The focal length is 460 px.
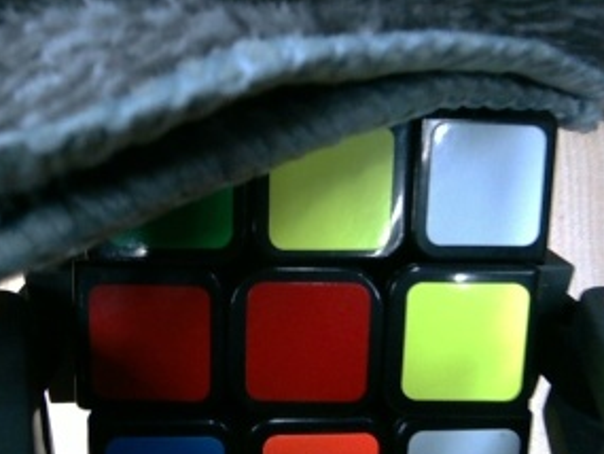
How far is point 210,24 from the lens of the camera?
5.6cm

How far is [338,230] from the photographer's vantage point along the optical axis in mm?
69

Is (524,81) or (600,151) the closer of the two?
(524,81)

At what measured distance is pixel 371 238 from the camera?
70mm

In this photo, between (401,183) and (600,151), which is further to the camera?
(600,151)

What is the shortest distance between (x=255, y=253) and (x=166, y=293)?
15 mm

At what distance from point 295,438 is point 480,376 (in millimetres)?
29

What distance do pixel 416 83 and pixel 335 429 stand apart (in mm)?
52

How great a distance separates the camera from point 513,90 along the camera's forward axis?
72mm

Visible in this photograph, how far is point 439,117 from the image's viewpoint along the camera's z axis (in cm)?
7.1

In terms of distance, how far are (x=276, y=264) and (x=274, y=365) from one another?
0.050 feet

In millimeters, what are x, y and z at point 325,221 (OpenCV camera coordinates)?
(3, -1, 69)

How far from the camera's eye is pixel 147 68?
5.5 cm

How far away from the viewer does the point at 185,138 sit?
0.06 meters

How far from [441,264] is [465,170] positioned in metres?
0.01

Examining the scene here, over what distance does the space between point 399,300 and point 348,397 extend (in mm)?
17

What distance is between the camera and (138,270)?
0.217 feet

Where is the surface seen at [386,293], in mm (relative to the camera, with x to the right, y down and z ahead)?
(12, 10, 70)

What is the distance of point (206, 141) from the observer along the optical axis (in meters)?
0.06

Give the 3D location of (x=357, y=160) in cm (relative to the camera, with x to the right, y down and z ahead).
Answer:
(0.8, -1.0, 6.9)
